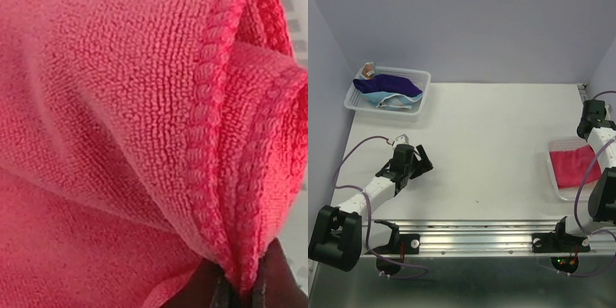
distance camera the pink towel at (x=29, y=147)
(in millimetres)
147
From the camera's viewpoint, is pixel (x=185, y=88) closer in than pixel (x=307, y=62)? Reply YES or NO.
YES
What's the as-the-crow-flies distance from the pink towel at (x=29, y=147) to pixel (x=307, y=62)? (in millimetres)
151
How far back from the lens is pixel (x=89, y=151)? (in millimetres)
139
